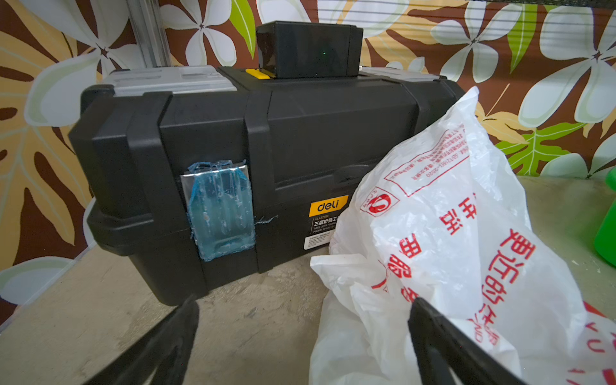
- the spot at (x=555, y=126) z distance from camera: 18 in
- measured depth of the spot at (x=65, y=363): 7 in
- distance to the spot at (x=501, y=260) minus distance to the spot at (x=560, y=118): -12 in
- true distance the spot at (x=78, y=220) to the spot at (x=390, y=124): 17 in
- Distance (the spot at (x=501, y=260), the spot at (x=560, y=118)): 22 in
